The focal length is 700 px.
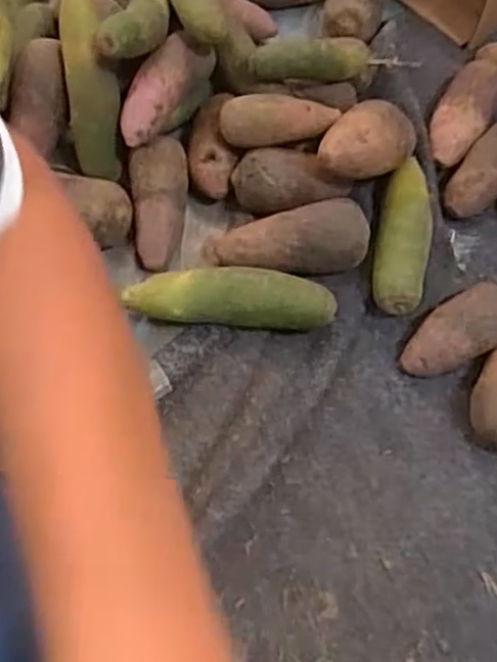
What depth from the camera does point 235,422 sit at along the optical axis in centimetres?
70.9

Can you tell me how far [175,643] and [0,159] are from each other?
0.164 metres

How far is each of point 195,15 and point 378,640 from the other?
63.5cm

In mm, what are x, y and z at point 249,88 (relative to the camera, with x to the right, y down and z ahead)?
(1, -284, 781)

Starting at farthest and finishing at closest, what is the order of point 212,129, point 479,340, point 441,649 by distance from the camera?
1. point 212,129
2. point 479,340
3. point 441,649

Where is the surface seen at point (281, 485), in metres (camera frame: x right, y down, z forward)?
(0.030, 0.140, 0.689)

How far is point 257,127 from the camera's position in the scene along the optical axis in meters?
0.753

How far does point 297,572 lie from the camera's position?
671 mm

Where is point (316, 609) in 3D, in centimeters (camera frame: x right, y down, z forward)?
(5.8, 23.6, 66.3)

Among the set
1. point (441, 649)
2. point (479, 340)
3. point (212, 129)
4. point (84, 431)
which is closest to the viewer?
point (84, 431)

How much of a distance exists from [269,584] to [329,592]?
0.053 m

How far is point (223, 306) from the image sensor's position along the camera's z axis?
27.75 inches

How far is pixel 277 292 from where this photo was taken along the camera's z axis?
698mm

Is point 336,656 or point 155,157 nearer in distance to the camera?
point 336,656

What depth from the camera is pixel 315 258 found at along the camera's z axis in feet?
2.442

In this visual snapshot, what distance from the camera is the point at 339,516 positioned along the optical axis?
0.685m

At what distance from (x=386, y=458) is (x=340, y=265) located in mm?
201

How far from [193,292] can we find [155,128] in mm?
196

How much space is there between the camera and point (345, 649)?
653mm

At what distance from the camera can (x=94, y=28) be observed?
688 mm

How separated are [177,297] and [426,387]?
0.273 metres

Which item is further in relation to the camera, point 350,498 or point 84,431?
point 350,498
